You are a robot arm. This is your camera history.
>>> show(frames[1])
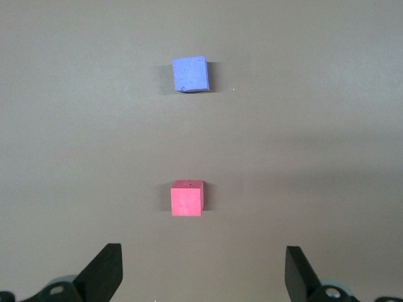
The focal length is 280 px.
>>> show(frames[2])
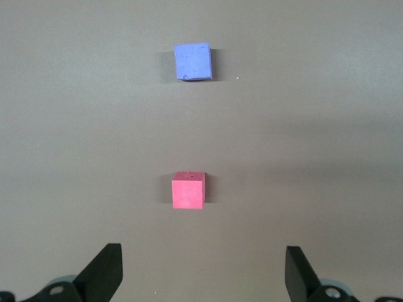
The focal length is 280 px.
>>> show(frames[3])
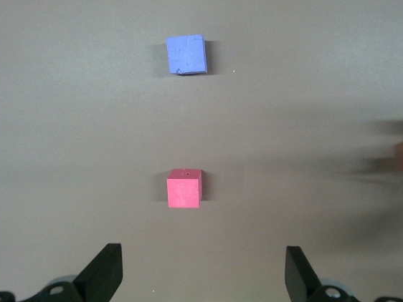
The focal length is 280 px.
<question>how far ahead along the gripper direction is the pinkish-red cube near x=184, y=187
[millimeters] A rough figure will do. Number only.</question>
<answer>360</answer>
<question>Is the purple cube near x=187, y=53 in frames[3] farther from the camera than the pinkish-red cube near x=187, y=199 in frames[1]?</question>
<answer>No</answer>
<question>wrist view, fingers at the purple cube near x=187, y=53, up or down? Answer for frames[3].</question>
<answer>up</answer>
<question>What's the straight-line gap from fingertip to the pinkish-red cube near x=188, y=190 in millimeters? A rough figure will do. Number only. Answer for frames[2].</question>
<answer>384</answer>
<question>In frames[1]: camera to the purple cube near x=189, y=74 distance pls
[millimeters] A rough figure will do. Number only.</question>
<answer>516</answer>
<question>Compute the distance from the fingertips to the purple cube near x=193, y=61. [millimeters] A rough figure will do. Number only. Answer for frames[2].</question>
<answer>401</answer>
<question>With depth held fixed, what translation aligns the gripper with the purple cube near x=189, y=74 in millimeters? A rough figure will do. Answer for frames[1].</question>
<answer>50 to the left; 183 up</answer>
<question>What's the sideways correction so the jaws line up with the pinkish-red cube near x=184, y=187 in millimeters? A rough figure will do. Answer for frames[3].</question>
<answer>60 to the left</answer>
